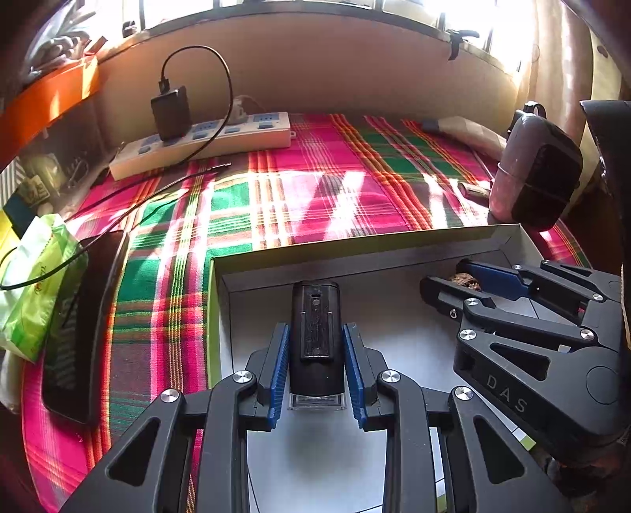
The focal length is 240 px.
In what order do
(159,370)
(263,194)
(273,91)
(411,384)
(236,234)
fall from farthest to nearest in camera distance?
(273,91), (263,194), (236,234), (159,370), (411,384)

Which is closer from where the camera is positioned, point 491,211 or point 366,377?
point 366,377

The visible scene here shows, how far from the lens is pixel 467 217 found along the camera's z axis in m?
0.211

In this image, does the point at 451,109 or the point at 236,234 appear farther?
the point at 451,109

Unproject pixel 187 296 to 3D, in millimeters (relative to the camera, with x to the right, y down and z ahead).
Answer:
(-84, 19, 143)

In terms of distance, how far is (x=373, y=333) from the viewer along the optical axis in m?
0.135

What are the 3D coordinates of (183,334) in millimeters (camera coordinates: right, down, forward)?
(-80, 40, 128)

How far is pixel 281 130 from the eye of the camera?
24.7cm

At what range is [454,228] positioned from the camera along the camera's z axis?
0.464 feet

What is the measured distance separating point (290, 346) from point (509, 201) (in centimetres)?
24.5

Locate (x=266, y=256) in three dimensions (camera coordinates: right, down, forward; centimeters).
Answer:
(-2.6, -0.6, 12.7)

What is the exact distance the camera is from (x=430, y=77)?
0.328 metres

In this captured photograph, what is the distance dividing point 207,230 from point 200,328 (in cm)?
8.3

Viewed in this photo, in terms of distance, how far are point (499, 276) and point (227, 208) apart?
0.693 feet

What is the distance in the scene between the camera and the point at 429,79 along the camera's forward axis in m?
0.332

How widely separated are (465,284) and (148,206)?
0.910ft

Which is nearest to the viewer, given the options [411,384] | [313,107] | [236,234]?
[411,384]

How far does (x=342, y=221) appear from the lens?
0.618 feet

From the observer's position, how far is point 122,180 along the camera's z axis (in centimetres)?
23.3

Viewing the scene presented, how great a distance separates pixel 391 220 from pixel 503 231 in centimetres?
10.1

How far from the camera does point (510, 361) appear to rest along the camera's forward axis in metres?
0.062

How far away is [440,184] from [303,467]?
0.948ft

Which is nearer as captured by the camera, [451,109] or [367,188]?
[367,188]
